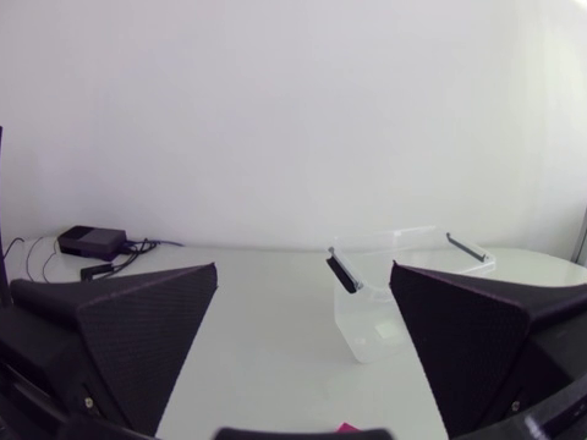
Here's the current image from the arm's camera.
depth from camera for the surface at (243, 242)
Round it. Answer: ~84 centimetres
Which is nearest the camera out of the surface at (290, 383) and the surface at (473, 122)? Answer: The surface at (290, 383)
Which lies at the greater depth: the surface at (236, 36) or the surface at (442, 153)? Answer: The surface at (442, 153)
